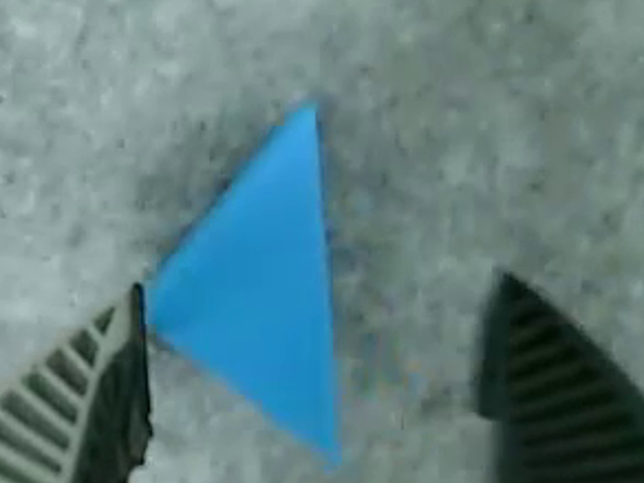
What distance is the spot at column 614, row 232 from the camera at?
about 136 mm
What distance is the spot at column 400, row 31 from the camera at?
about 125 mm
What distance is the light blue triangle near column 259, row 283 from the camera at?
about 119 mm
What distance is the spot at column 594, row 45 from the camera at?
about 128 mm
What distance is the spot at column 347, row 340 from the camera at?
about 138 mm
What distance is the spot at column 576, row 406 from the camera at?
about 101 mm
